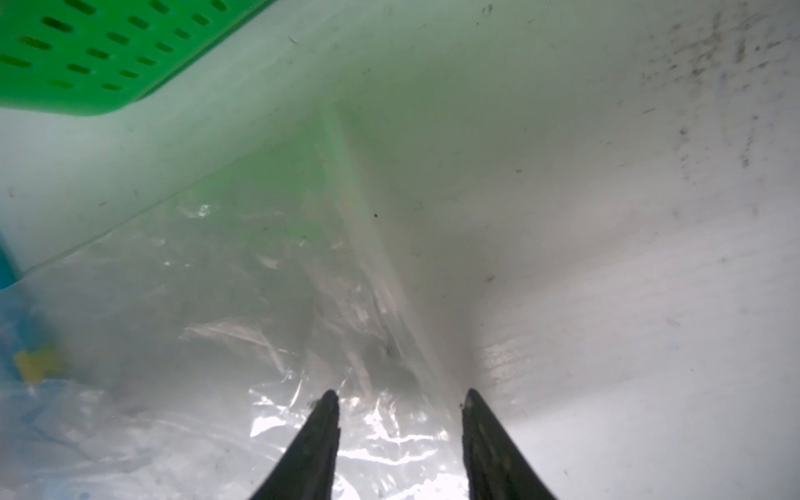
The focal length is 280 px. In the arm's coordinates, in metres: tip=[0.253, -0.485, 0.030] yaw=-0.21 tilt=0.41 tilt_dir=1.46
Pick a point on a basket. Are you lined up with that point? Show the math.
Basket: at (87, 54)
Spot straight below the gripper: (400, 376)
Gap right in the picture ≈ -0.084 m
Gap up in the picture ≈ 0.100 m
Picture right, in the arm's axes = (cos(yaw), sin(yaw)) = (cos(-0.21), sin(-0.21)) = (0.978, -0.208)
Picture up, in the arm's axes = (-sin(yaw), cos(yaw)) = (0.208, 0.978)
Move = gap right * picture right + gap up * picture up = -0.084 * (0.978, -0.208) + 0.100 * (0.208, 0.978) = (-0.061, 0.115) m
Target = tip + move = (0.253, -0.485) + (-0.061, 0.115) = (0.192, -0.370) m
Distance to move = sqrt((-0.061)^2 + 0.115^2) = 0.130 m
Lined up (within 0.02 m)? 0.130 >= 0.02, so no
